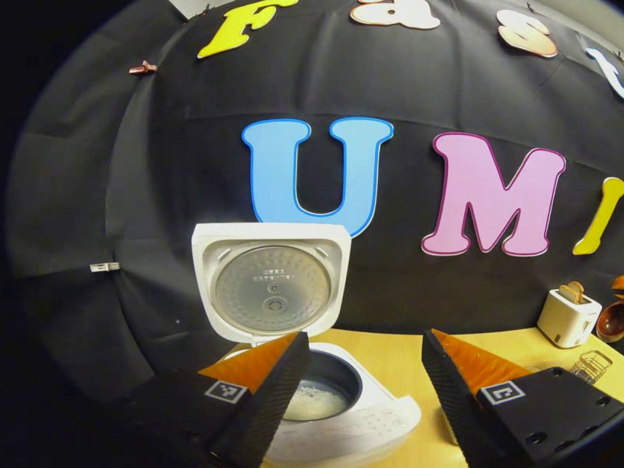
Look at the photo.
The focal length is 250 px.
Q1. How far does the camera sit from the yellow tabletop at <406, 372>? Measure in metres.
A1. 0.495 metres

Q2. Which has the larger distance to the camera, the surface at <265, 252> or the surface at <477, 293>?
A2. the surface at <477, 293>

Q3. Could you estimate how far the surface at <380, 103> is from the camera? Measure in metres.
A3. 0.436 metres

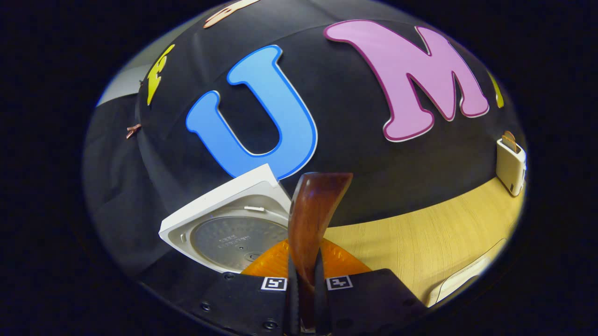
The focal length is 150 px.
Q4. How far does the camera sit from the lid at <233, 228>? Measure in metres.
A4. 0.173 metres

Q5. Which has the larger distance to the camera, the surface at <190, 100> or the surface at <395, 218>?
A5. the surface at <395, 218>

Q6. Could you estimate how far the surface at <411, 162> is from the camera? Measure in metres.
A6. 0.249 metres

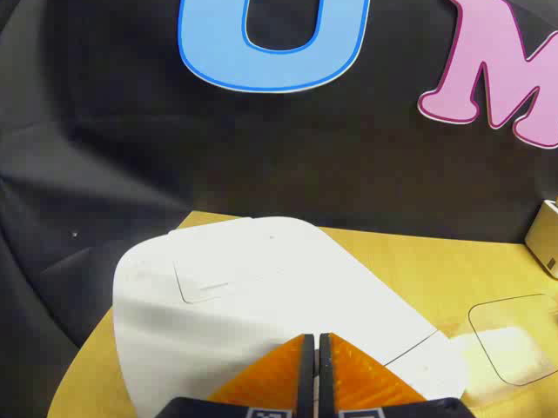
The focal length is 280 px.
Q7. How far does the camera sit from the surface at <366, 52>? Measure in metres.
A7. 0.345 metres

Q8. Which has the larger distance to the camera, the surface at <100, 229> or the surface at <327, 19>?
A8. the surface at <100, 229>

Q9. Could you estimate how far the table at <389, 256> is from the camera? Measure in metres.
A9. 0.570 metres

